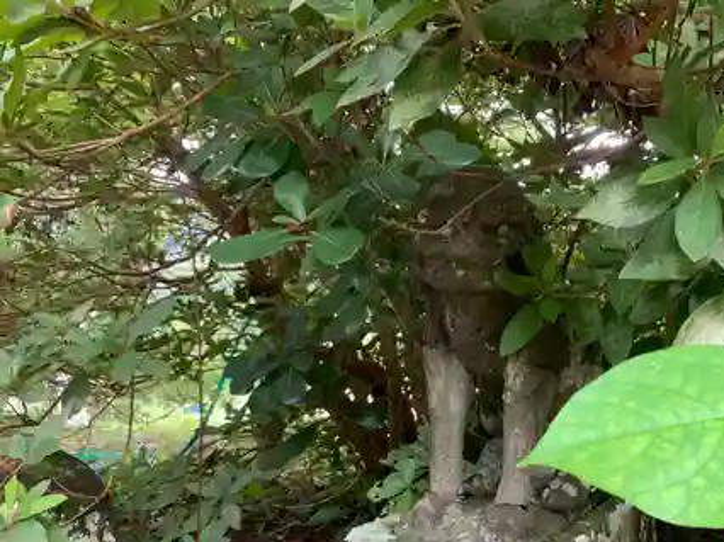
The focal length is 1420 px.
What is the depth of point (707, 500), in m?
1.227
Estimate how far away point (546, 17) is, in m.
1.773
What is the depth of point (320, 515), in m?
3.438
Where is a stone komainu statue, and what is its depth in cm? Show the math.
Location: (478, 321)
Edge pixels: (468, 172), (498, 502)
Apparent size = √((498 - 468)² + (502 - 172)²) = 331 px
True size ≈ 56.4 cm
Distance = focal length · true size / apparent size = 1420 · 56.4 / 331 = 242.0 cm
